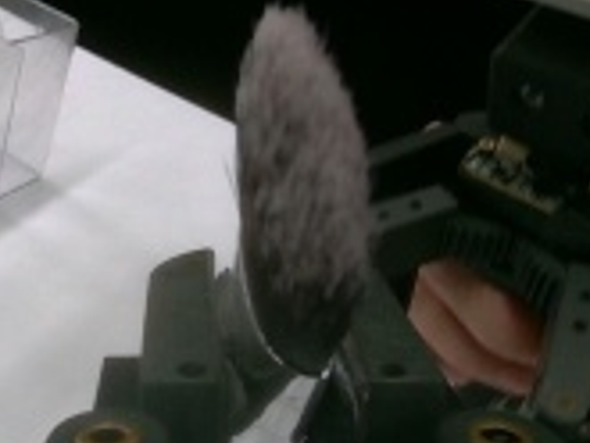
### Range to the surface at (51,69) (inches)?
About 13.7 inches.

### Not the pixel distance, the real one: how far is the surface at (187,144) from the surface at (51,69) (inches)?
My estimate is 5.8 inches.

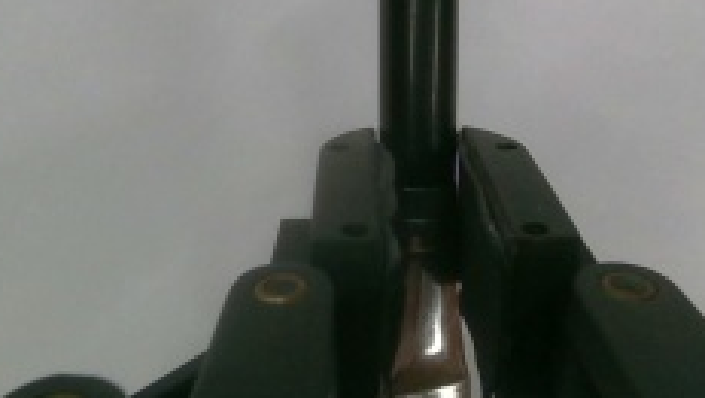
### Range to the surface at (338,156) (inches)?
About 3.6 inches.

### Not the pixel distance, the real one: how far is the surface at (591,25) from the surface at (439,202) (inches)?
My estimate is 3.9 inches.

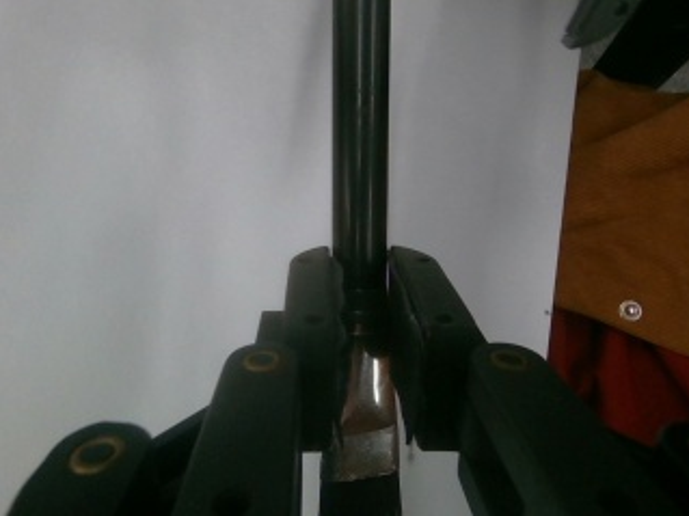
### Range to the surface at (9,348) (inches)?
About 6.7 inches.

### Not the pixel distance, the real one: how far is the surface at (433,348) from the surface at (9,348) (inches)?
My estimate is 6.8 inches.

